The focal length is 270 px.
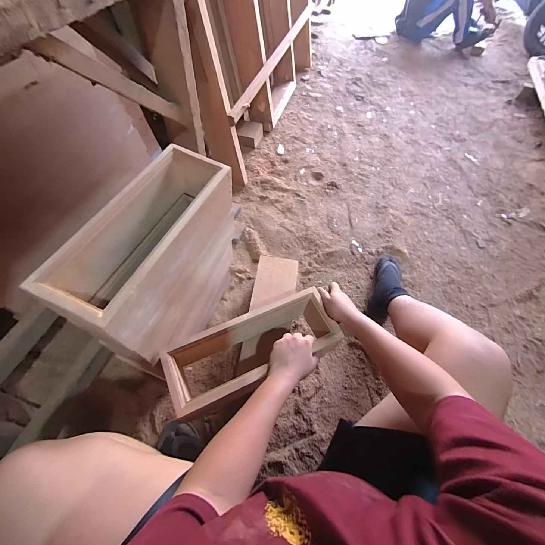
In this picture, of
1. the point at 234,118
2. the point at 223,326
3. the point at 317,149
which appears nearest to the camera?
the point at 223,326

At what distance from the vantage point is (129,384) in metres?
0.777

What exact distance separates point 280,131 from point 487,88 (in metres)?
1.620

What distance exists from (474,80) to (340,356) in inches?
94.10

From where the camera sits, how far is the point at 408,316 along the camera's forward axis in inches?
28.85

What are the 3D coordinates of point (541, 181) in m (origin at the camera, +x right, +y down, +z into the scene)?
(1.353, -0.455, 1.365)

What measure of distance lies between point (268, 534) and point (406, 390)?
30.2 centimetres

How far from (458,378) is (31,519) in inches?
25.38

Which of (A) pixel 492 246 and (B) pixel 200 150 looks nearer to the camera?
(B) pixel 200 150

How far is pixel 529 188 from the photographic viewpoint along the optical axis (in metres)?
1.357

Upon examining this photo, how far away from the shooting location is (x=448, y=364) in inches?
20.14

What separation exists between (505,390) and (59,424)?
0.972 meters

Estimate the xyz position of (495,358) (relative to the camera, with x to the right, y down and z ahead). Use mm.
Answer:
(404, 155, 491)

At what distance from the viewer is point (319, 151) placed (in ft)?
4.807

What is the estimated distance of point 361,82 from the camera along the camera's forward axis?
1872 millimetres

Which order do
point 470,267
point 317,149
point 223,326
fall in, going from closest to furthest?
point 223,326 → point 470,267 → point 317,149

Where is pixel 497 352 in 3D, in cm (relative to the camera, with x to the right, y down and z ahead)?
(41.0, 14.7, 49.5)

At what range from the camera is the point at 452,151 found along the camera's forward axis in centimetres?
153.7

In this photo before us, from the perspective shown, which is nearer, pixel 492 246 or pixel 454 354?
pixel 454 354

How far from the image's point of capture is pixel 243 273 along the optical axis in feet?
3.377

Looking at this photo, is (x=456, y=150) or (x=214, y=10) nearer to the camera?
(x=214, y=10)

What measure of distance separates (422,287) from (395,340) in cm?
65.0

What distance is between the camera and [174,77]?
0.665 metres
